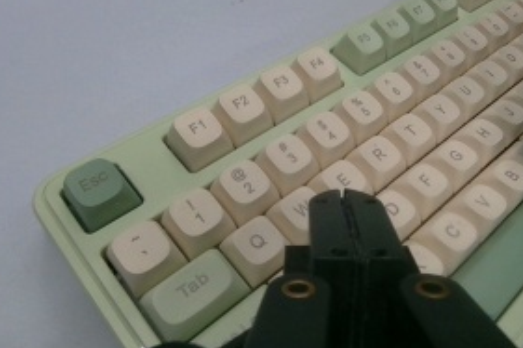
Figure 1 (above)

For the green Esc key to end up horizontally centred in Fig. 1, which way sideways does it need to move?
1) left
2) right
2) right

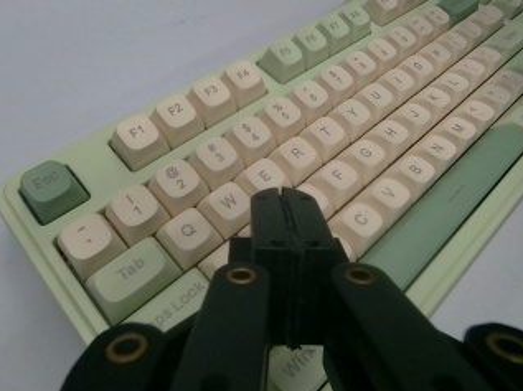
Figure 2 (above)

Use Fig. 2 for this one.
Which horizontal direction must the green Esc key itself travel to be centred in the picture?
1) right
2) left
1) right

